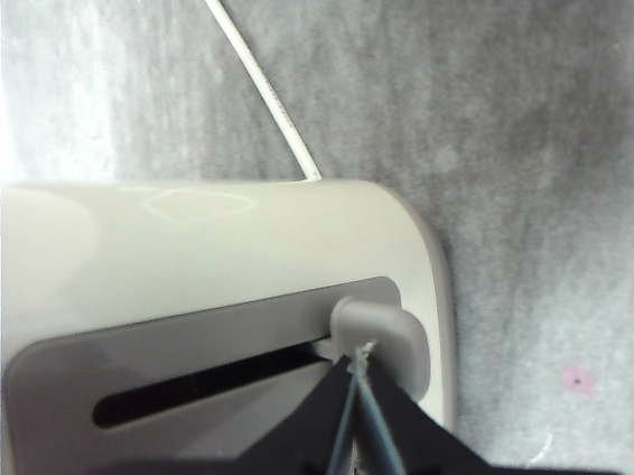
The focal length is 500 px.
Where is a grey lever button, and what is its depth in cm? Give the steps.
Pixel: (385, 331)
Opposite edges: (331, 315), (428, 364)
Size in the image = √((428 − 331)² + (364 − 315)²) = 109 px
Physical size ≈ 3.2 cm
Depth = focal length × physical size ÷ size in the image = 500 × 3.2 ÷ 109 = 14.7 cm
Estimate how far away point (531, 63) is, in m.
0.172
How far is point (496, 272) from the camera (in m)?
0.191
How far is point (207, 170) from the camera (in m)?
0.347
